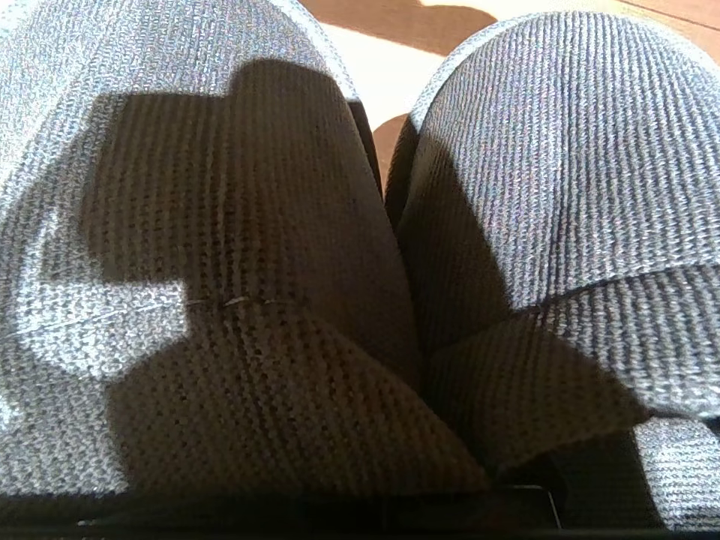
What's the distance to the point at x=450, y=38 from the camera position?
~14.3 inches
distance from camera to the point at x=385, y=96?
~15.1 inches
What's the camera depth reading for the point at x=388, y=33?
~14.5 inches
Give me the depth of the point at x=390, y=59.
~14.7 inches
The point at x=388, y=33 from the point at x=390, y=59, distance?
~0.7 inches
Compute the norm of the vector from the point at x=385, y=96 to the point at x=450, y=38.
~2.5 inches
